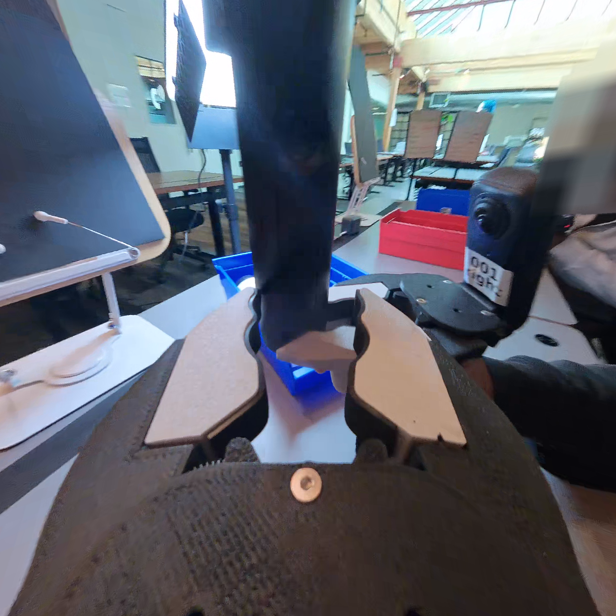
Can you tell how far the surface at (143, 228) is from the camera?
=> 368 mm
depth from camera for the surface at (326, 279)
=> 141 mm
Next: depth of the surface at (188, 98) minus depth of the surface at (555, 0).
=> -3786 mm
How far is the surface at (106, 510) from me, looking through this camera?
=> 49 mm
